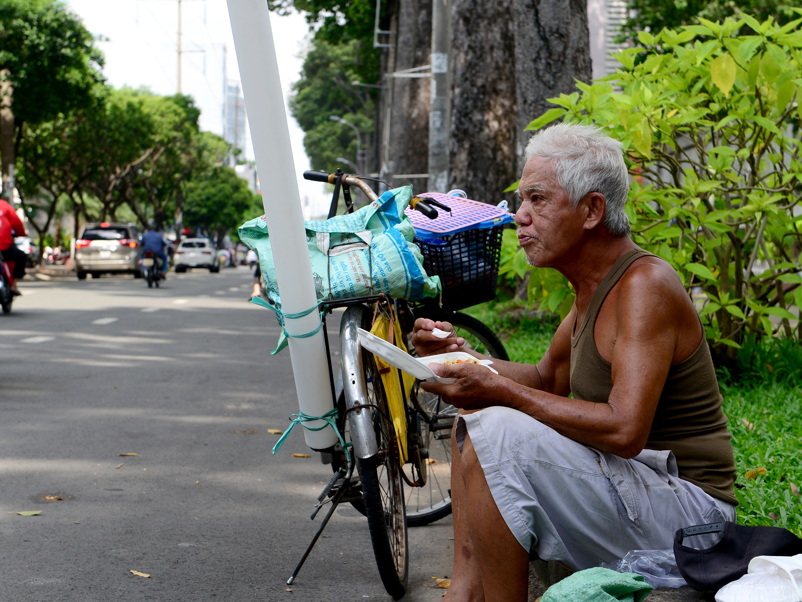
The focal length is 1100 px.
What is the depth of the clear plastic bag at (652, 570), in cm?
273.2
